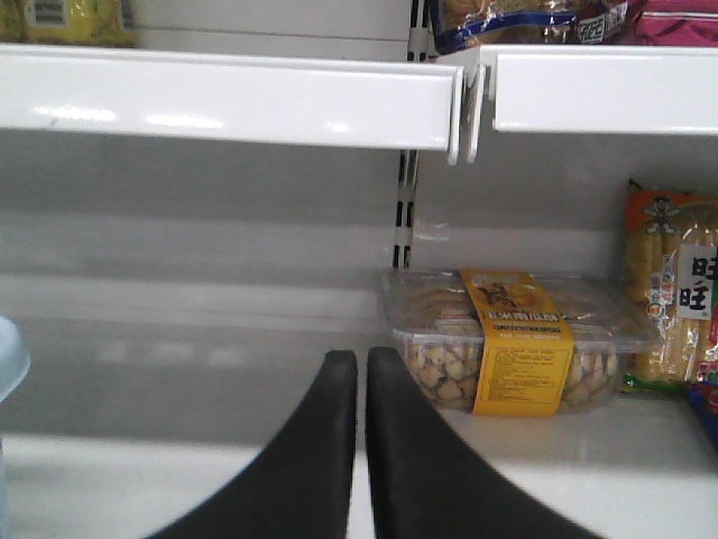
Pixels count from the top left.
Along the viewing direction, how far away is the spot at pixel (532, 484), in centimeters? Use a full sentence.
The distance between the lens and the spot at pixel (532, 484) is 42.2 cm.
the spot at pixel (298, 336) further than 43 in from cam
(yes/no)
no
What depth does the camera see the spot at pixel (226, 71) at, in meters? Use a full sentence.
The spot at pixel (226, 71) is at a depth of 0.214 m.
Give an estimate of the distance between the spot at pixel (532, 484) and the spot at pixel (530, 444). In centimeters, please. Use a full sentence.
The vector from the spot at pixel (532, 484) to the spot at pixel (530, 444) has a length of 4.7 cm.
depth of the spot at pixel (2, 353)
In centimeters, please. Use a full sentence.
The spot at pixel (2, 353) has a depth from the camera of 25.7 cm.
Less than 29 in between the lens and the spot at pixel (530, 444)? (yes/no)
yes
